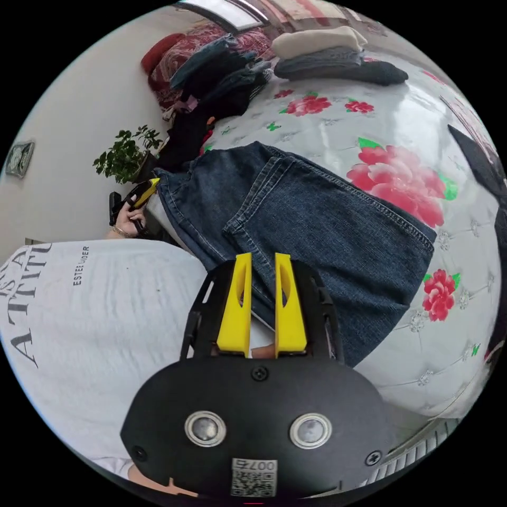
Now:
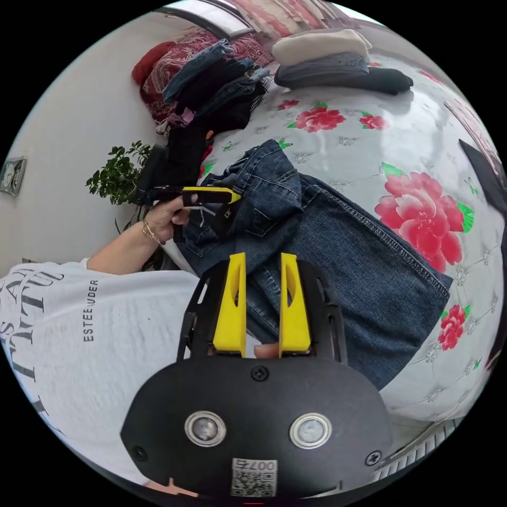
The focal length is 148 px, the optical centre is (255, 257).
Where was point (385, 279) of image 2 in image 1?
[356, 232]
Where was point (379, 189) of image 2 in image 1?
[353, 158]
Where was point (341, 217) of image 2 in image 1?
[314, 180]
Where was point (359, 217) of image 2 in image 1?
[331, 178]
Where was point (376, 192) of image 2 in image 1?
[349, 160]
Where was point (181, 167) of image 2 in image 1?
[182, 150]
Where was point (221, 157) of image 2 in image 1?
[219, 139]
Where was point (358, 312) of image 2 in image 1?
[329, 262]
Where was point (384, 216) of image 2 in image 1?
[355, 180]
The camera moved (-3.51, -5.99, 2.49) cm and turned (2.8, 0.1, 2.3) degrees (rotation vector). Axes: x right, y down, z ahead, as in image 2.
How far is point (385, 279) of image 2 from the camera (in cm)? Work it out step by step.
Match in image 1: (356, 232)
Lens distortion: too large to triangulate
Depth: about 14.7 cm
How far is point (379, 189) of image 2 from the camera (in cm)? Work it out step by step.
Match in image 1: (353, 158)
Lens distortion: too large to triangulate
Depth: about 17.2 cm
